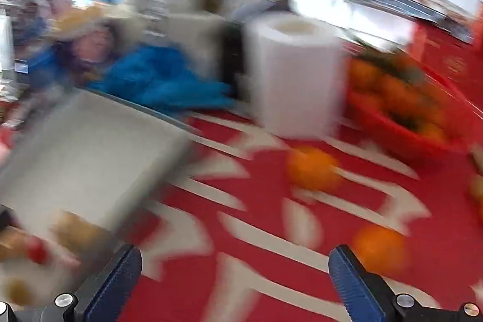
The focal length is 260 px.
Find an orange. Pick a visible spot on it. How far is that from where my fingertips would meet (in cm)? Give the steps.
Where the fingertips would meet: pixel (236, 247), depth ~ 12.9 cm
Orange: pixel (312, 167), depth ~ 18.6 cm
Ahead = object depth - fingertip depth = 18.6 - 12.9 = 5.7 cm
Right of the fingertips ~ 5.7 cm
Down from the fingertips ~ -4.2 cm
Total distance = sqrt(ahead**2 + right**2 + down**2) = sqrt(5.7**2 + 5.7**2 + (-4.2)**2) = 9.1 cm
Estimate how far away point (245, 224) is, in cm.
19.2
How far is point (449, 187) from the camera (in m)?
0.19
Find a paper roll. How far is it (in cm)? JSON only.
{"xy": [293, 54], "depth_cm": 17.7}
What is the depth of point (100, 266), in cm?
16.2
